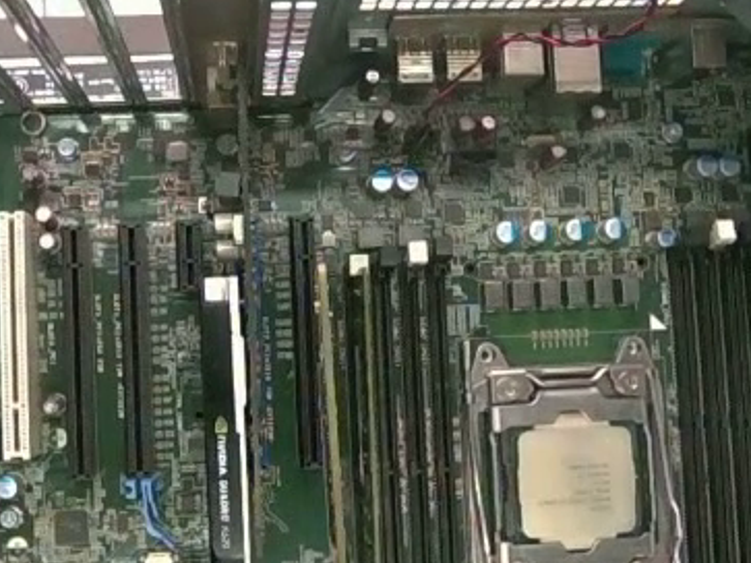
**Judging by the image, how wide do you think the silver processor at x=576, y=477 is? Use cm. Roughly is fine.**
approximately 4 centimetres

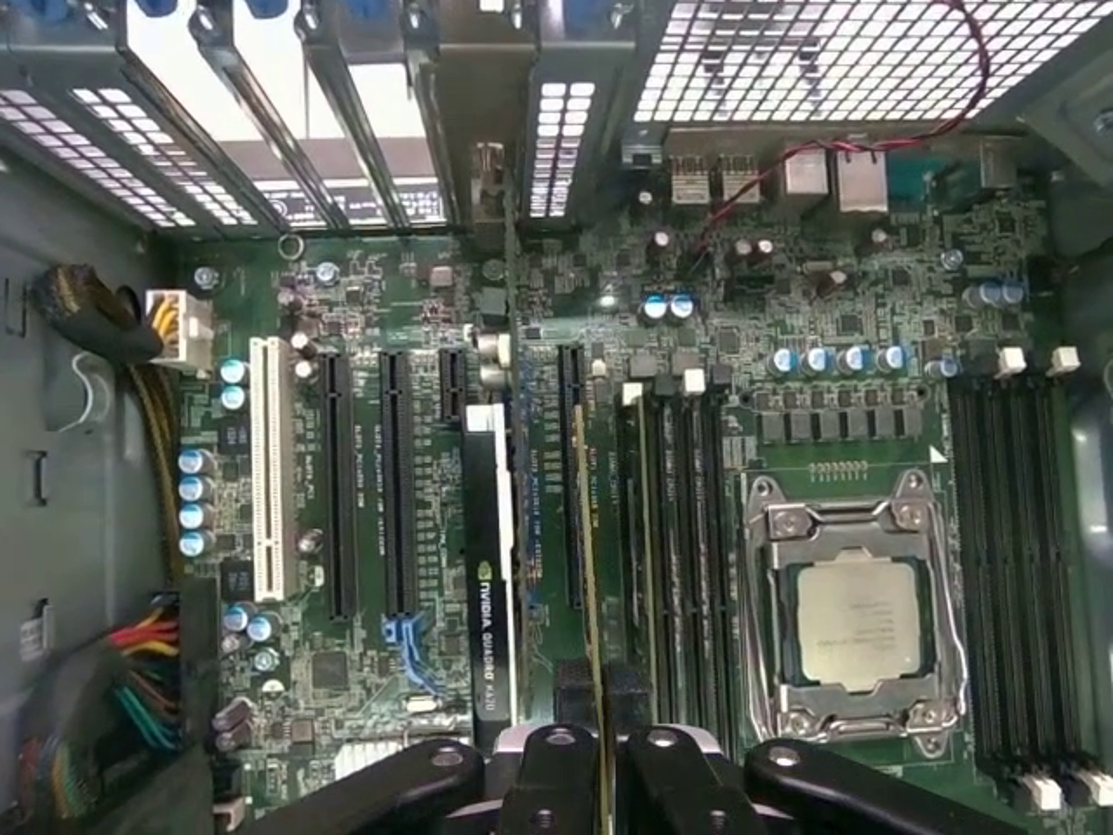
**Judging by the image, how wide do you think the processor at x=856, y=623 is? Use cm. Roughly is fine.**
approximately 4 centimetres

